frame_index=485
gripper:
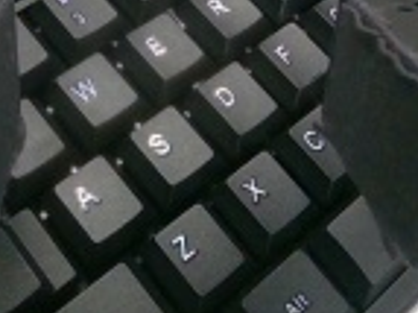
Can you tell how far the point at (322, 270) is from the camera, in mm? Roughly 132 mm from the viewpoint.
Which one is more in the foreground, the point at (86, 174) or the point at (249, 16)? Pretty sure it's the point at (86, 174).
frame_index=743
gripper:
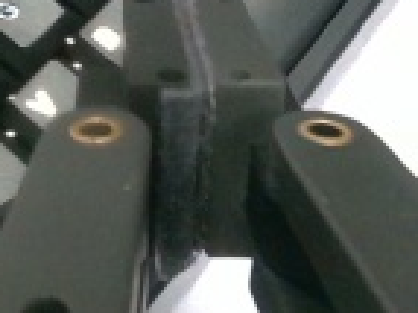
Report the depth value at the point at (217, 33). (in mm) Depth: 94 mm.
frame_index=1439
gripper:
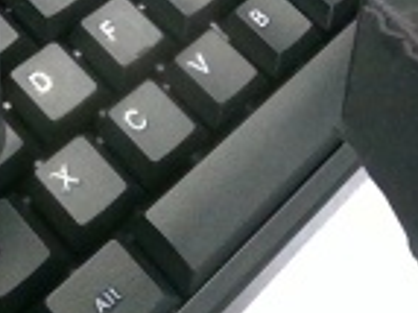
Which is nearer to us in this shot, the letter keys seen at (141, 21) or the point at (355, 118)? The point at (355, 118) is closer.
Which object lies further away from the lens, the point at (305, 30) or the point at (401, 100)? Farther: the point at (305, 30)
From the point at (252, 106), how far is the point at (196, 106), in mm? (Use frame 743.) About 7 mm.
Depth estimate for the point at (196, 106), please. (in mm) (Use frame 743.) The depth is 82 mm.
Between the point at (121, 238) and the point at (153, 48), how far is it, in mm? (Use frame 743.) Around 37 mm.
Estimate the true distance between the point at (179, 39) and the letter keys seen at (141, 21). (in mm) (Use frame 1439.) Estimated: 10 mm.
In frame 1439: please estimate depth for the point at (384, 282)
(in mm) 146 mm from the camera.
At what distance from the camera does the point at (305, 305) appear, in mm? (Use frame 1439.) It's roughly 140 mm from the lens.
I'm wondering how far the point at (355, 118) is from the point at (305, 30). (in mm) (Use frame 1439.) Roughly 37 mm in a straight line.
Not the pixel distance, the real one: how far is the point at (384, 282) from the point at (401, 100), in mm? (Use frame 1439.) Roughly 60 mm in a straight line.
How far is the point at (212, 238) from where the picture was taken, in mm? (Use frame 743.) 93 mm.
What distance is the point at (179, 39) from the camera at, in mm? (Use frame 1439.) About 138 mm.
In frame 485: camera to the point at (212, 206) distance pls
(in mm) I'd estimate 131 mm.
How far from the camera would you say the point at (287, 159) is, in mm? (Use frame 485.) It's about 139 mm away.
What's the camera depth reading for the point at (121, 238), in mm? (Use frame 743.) Roughly 61 mm from the viewpoint.
